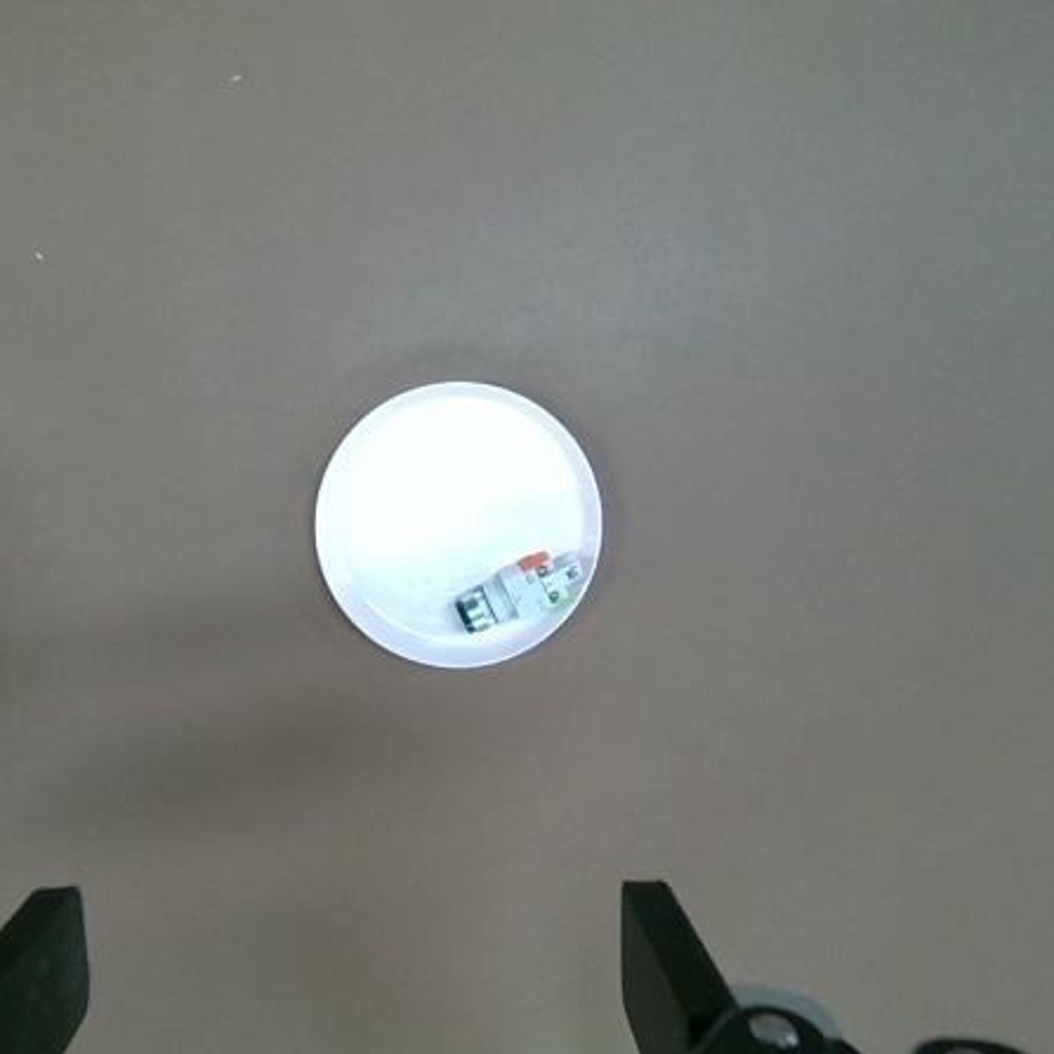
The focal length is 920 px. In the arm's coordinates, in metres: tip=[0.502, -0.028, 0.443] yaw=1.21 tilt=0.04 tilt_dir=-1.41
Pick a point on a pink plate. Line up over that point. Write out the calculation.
Pink plate: pixel (423, 508)
Going straight down, the gripper lands at: (415, 567)
Gap right in the image ≈ 0.005 m
Gap up in the image ≈ 0.039 m
Image right, in the arm's axes = (cos(yaw), sin(yaw)) = (cos(1.21), sin(1.21)) = (0.353, 0.936)
Image up, in the arm's axes = (-sin(yaw), cos(yaw)) = (-0.936, 0.353)
Move = gap right · image right + gap up · image up = 0.005 · (0.353, 0.936) + 0.039 · (-0.936, 0.353) = (-0.035, 0.018) m
Goal = tip + move = (0.502, -0.028) + (-0.035, 0.018) = (0.467, -0.010) m
Distance to move = √((-0.035)² + 0.018²) = 0.039 m
Lined up before moving (within 0.02 m)? 0.039 ≥ 0.02, so no
